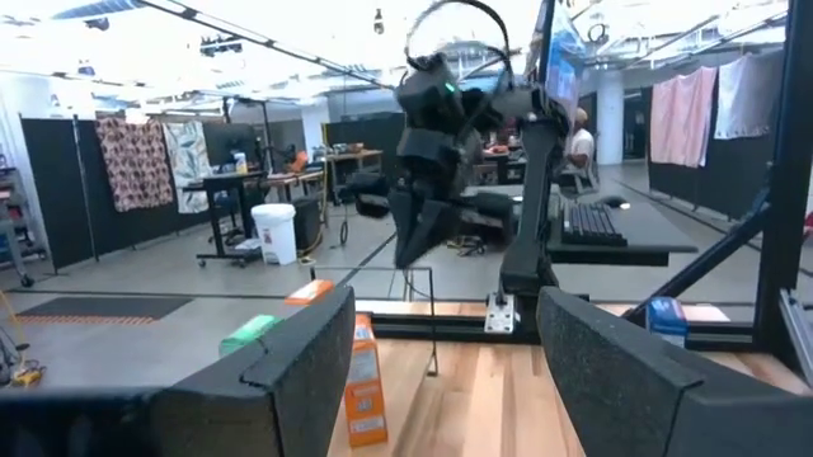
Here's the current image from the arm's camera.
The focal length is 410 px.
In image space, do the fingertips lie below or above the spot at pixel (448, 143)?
Below
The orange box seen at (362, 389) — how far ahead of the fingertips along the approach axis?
25.8 centimeters
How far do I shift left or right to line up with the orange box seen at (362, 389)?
Left 6.2 centimeters
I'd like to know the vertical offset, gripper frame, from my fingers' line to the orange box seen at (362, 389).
Down 25.2 centimeters
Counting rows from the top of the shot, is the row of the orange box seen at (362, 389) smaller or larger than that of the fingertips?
Larger
